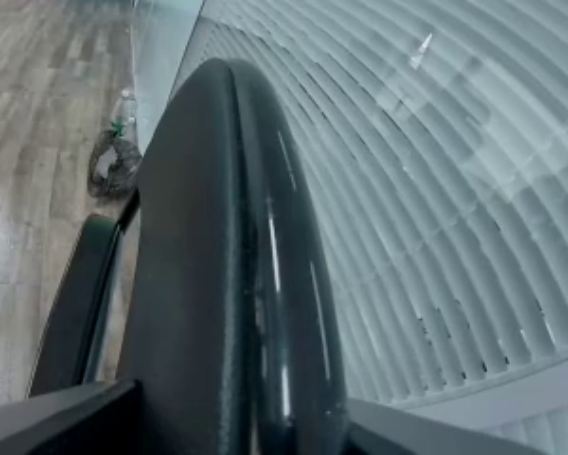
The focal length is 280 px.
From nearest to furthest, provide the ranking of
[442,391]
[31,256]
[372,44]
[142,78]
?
[442,391], [372,44], [31,256], [142,78]

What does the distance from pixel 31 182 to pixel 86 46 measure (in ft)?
6.351

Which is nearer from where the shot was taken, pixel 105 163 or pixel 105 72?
pixel 105 163

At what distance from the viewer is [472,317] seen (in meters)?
0.253

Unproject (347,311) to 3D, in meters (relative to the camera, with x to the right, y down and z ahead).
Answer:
(0.084, 0.107, 0.371)

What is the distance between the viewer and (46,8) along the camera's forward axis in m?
2.314

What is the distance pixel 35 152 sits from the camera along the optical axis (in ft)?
3.539

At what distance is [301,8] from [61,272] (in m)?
1.086

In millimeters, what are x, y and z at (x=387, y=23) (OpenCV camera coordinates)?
(139, -252, 329)

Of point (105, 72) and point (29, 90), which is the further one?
point (105, 72)

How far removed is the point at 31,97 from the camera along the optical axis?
1.295 metres

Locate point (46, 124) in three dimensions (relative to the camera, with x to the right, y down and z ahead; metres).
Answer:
(-1.303, -0.628, 1.230)

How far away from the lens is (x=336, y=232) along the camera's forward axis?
1.302ft

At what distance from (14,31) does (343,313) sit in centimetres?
357.5

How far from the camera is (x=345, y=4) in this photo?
38.1 cm

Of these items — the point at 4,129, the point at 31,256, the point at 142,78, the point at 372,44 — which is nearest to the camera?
the point at 372,44

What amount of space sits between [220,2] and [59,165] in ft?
3.464

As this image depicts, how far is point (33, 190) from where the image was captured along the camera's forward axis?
0.959 metres

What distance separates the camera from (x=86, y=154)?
1.247 meters

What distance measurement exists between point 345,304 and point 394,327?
0.243ft

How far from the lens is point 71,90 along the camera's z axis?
59.95 inches

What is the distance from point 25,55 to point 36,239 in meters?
1.957

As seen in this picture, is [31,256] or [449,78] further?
[31,256]
